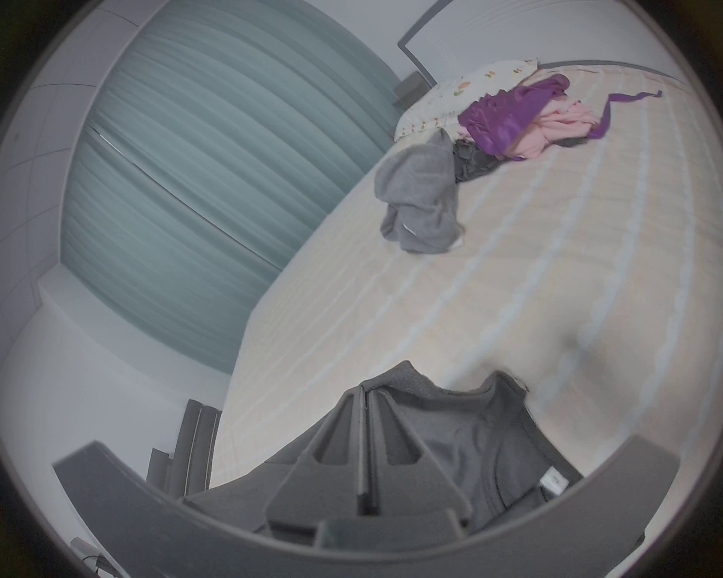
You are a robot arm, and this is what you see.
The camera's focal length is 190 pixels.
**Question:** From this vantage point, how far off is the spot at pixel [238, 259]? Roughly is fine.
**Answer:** 139 centimetres.

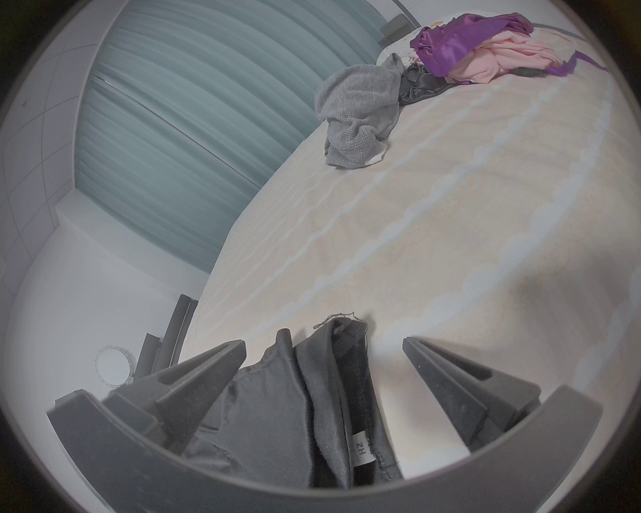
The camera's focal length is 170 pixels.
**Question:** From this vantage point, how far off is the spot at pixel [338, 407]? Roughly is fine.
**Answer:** 8 centimetres.

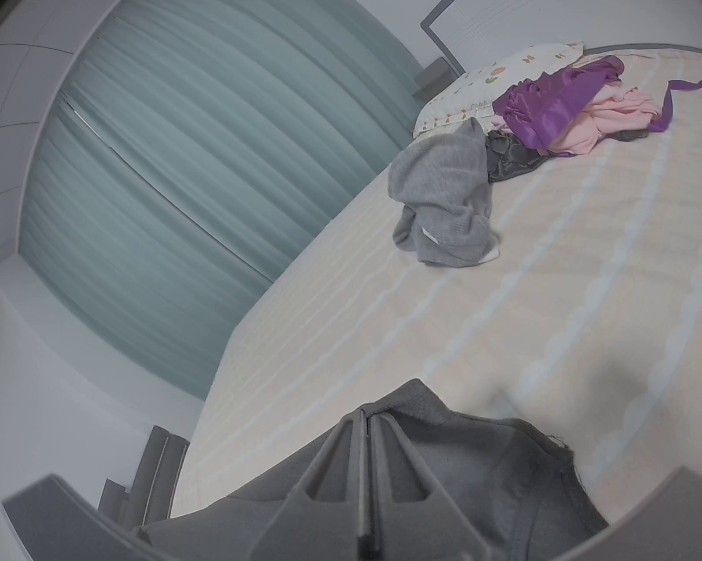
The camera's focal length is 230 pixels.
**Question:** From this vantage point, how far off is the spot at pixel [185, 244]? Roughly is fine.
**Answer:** 134 centimetres.

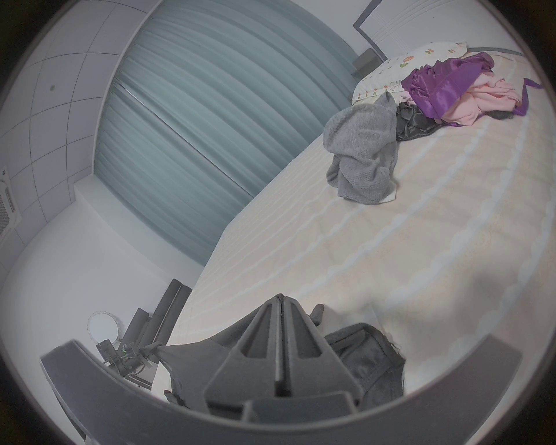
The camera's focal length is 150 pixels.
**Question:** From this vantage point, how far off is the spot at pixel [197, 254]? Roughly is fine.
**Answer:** 227 centimetres.

